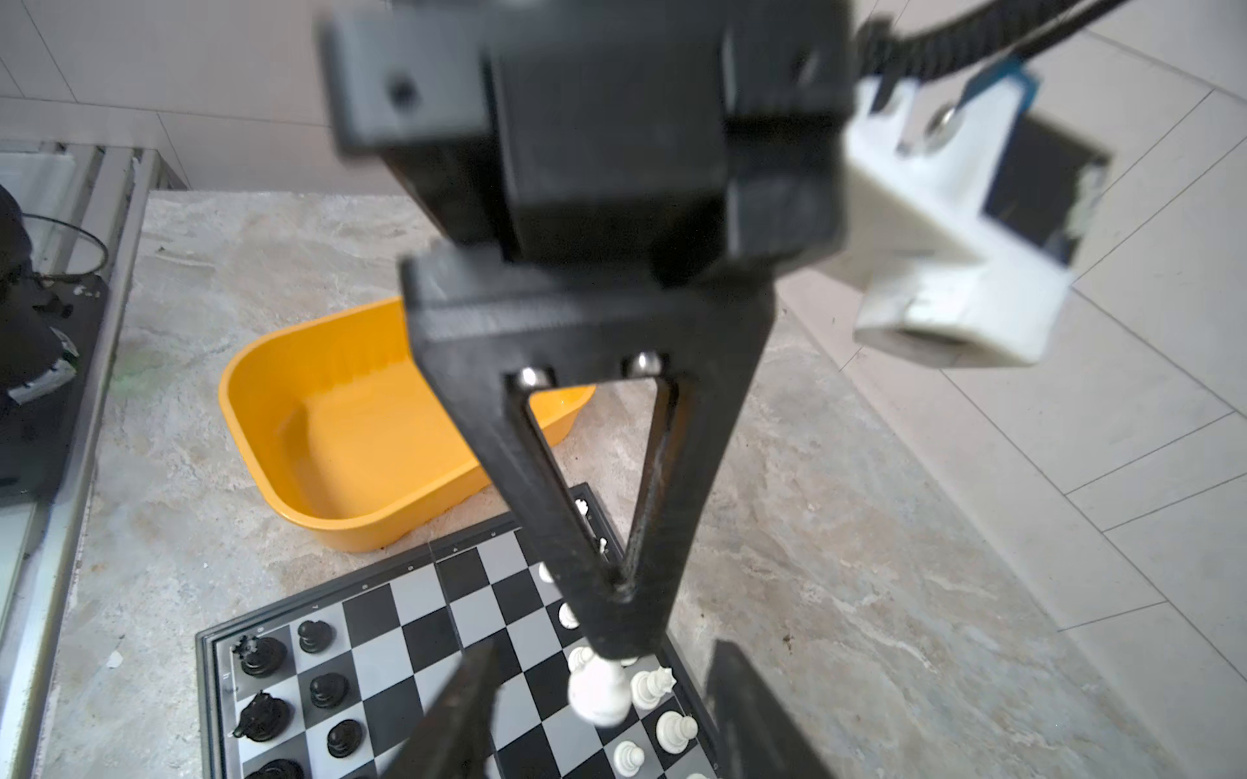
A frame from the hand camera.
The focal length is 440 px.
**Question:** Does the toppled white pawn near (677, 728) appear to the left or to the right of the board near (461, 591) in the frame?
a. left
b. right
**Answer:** b.

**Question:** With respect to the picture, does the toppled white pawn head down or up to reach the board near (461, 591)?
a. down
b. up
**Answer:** b.

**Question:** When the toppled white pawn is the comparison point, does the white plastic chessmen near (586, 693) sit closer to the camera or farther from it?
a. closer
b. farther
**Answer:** a.

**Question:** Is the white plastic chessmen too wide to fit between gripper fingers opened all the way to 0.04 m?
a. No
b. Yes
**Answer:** a.

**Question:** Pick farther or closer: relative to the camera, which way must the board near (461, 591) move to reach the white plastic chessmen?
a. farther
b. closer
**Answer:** b.

